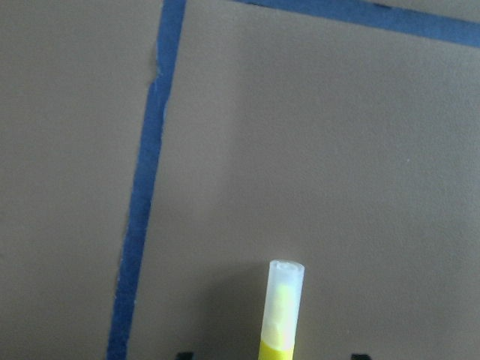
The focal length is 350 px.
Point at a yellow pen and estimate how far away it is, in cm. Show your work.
Location: (282, 314)
Edges: (264, 309), (297, 313)
Size in pixels = √((297 − 264)² + (313 − 309)²) = 33 px
Actual size ≈ 1.5 cm
Depth = focal length × actual size ÷ size in pixels = 350 × 1.5 ÷ 33 = 15.9 cm
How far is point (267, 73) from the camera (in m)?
0.155
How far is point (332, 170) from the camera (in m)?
0.158
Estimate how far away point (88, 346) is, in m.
0.168
